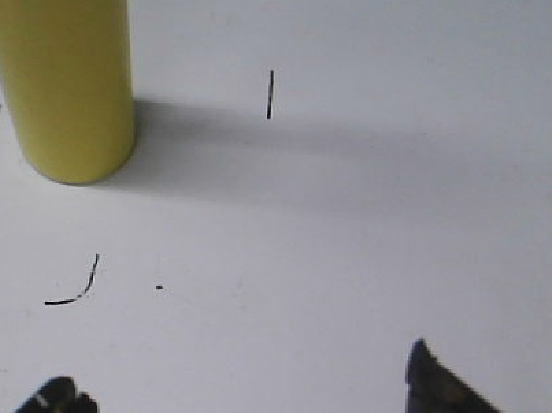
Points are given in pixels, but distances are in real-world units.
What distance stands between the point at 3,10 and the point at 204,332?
17.0 cm

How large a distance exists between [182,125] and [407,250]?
0.480ft

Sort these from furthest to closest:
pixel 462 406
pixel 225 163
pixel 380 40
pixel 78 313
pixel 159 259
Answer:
1. pixel 380 40
2. pixel 225 163
3. pixel 159 259
4. pixel 78 313
5. pixel 462 406

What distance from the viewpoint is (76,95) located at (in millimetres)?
303

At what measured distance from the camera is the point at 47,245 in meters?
0.341

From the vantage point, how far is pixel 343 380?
1.075 ft

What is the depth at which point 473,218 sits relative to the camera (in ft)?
1.279

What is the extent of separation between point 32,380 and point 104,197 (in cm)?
10.5

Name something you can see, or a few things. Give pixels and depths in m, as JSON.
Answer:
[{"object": "seasoning bottle", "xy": [54, 55], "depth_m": 0.279}]

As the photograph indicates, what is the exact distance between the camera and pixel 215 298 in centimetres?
34.0

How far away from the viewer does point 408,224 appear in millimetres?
381

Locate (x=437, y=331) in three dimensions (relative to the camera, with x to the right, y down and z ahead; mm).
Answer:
(82, 64, 349)

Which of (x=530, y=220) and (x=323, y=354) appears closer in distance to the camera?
(x=323, y=354)

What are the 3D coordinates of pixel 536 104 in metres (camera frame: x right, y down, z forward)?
(0.163, -0.064, 0.443)

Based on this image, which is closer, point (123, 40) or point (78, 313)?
point (123, 40)

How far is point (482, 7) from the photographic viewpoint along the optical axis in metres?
0.483

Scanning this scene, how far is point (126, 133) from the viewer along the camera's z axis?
0.356 m

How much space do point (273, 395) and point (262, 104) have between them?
0.178 m
